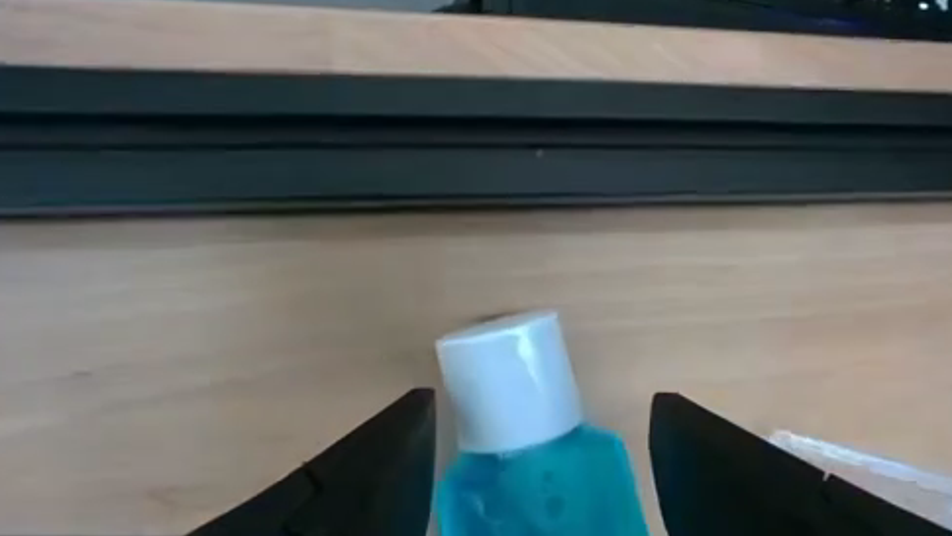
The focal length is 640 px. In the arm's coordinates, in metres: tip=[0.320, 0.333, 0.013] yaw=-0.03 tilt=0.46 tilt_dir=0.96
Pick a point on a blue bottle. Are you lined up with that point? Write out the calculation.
Blue bottle: at (540, 513)
Where the gripper would land: (541, 417)
Error right in the picture ≈ -0.003 m
Error up in the picture ≈ -0.015 m
Picture right, in the arm's axes = (cos(yaw), sin(yaw)) = (cos(-0.03), sin(-0.03)) = (1.000, -0.030)
Picture up, in the arm's axes = (-sin(yaw), cos(yaw)) = (0.030, 1.000)
Move = error right × picture right + error up × picture up = -0.003 × (1.000, -0.030) + (-0.015) × (0.030, 1.000) = (-0.003, -0.015) m
Goal = tip + move = (0.320, 0.333) + (-0.003, -0.015) = (0.317, 0.318) m
Length of the move = √((-0.003)² + (-0.015)²) = 0.015 m
Lined up (within 0.02 m)? 0.015 < 0.02, so yes
